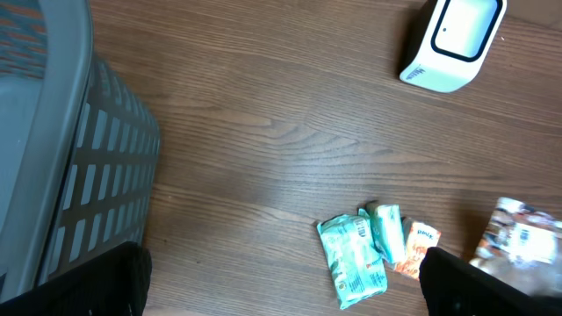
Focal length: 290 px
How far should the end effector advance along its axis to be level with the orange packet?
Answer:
23.7 cm
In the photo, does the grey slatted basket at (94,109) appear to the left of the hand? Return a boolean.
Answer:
true
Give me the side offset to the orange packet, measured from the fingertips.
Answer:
19.5 cm to the right
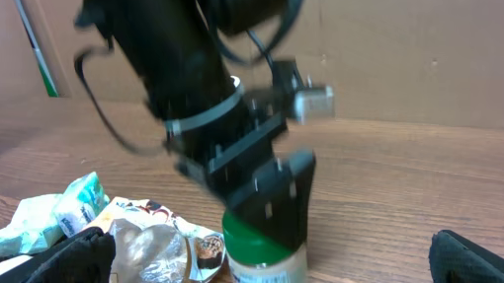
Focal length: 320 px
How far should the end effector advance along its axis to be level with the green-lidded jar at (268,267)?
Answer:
11.1 cm
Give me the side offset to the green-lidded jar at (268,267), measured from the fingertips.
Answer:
0.8 cm to the left
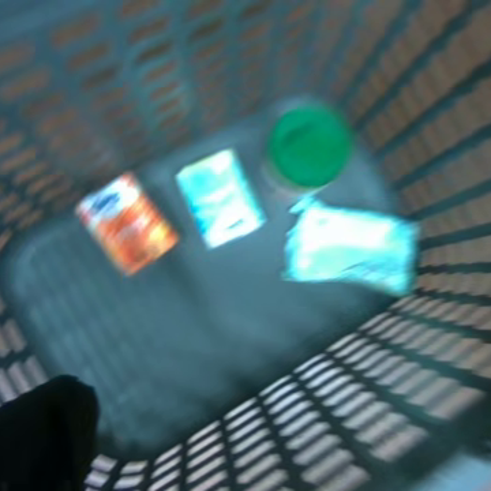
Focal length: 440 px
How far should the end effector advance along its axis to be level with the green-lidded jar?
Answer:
29.8 cm
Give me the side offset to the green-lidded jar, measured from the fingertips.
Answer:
1.0 cm to the right
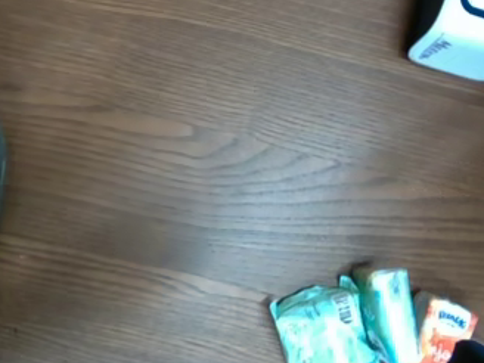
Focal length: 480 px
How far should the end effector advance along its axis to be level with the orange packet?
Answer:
23.7 cm
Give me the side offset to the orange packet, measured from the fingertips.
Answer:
19.5 cm to the right
